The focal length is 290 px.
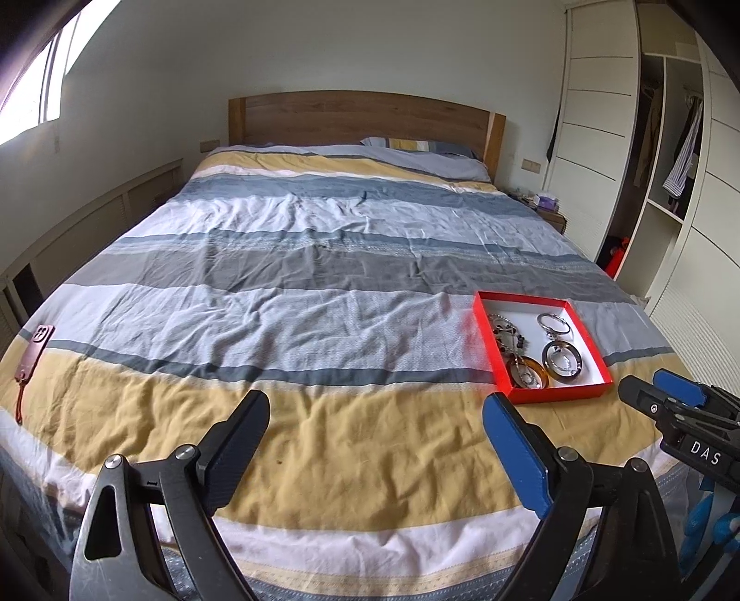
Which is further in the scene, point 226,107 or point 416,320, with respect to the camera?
point 226,107

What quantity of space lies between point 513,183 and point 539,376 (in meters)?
1.991

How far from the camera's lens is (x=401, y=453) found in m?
0.274

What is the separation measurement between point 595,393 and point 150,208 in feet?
7.426

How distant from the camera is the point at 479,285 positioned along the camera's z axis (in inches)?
22.07

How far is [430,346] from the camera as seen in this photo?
413mm

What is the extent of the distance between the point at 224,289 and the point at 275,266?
119mm

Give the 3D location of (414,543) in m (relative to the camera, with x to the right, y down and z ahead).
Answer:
(0.035, 0.213, 0.200)

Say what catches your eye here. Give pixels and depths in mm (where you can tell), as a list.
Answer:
- strap [34,347]
- open wardrobe [670,162]
- wooden headboard [361,115]: 1486 mm
- bed [323,277]: 524 mm

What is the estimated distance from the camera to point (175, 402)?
28.0 cm

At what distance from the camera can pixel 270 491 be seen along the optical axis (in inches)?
8.71

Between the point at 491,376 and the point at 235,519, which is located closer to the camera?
the point at 235,519

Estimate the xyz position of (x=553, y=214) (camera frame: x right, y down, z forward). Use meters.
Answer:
(1.223, -0.694, 1.604)

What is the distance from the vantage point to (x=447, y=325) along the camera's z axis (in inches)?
17.78

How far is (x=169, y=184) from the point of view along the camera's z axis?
4.956 feet

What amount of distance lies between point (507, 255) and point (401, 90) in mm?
1470

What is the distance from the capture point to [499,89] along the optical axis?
4.489 feet

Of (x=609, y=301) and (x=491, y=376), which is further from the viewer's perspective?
(x=609, y=301)
